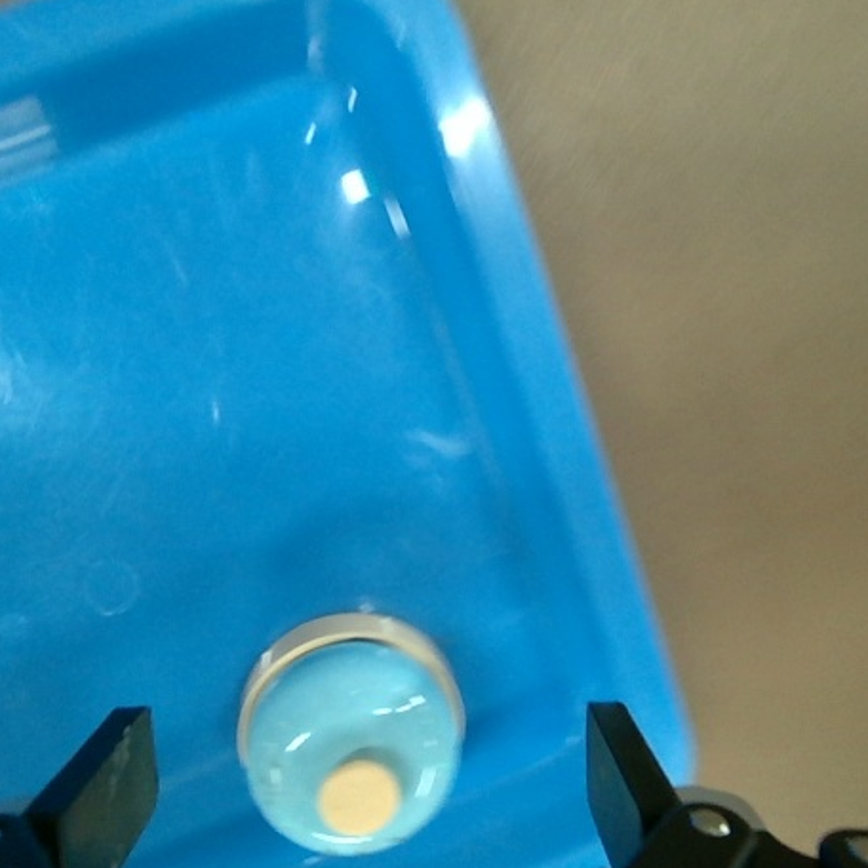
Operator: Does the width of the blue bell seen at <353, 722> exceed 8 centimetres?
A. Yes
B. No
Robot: B. No
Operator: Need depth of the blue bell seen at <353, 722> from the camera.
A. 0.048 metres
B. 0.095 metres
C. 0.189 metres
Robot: C. 0.189 metres
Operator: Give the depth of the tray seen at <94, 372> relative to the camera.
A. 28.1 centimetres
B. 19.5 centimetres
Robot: B. 19.5 centimetres
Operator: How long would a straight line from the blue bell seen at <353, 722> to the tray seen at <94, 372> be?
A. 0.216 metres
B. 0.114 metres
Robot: B. 0.114 metres
